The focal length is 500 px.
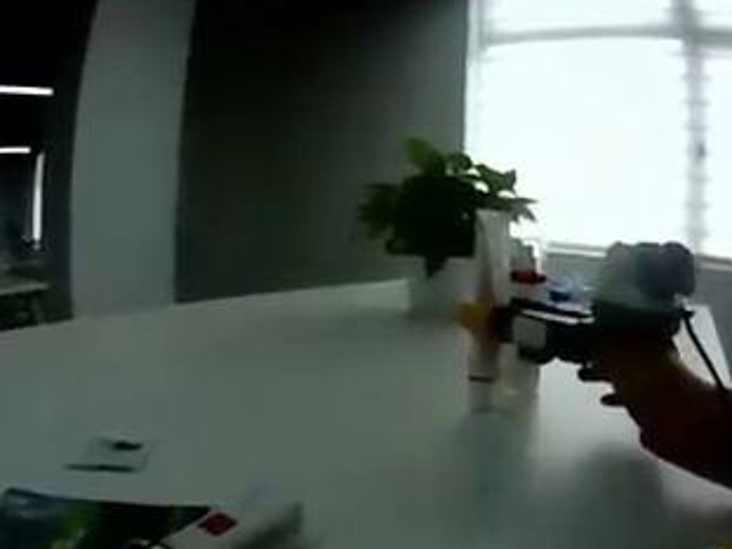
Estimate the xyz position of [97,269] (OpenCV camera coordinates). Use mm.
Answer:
(-1515, -69, 2530)

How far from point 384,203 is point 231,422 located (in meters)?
0.710

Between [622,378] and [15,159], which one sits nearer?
[622,378]

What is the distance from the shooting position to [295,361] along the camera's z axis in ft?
2.104

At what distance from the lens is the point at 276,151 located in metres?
3.304

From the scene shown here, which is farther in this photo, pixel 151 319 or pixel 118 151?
pixel 118 151

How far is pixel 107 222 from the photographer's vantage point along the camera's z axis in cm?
256.9

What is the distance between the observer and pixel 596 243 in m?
2.189

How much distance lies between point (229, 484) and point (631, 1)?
8.782ft

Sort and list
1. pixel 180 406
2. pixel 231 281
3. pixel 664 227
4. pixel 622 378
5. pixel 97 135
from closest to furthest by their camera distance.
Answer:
pixel 622 378 < pixel 180 406 < pixel 664 227 < pixel 97 135 < pixel 231 281

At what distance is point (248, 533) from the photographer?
8.07 inches

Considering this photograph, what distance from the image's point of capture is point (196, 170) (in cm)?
368.9

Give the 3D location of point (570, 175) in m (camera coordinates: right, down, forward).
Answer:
(0.974, -0.501, 2.246)

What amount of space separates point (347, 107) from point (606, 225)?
65.36 inches

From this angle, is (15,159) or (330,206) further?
(15,159)

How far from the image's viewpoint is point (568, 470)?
32.3cm

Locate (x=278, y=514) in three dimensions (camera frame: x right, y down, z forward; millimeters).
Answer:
(-46, 118, 226)

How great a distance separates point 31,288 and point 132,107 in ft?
3.897

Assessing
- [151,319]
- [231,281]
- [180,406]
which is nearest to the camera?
[180,406]

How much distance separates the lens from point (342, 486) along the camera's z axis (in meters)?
0.309

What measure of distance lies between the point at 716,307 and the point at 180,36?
11.006 feet

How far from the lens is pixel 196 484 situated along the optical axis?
0.991 ft

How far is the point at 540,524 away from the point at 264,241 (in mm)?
3243
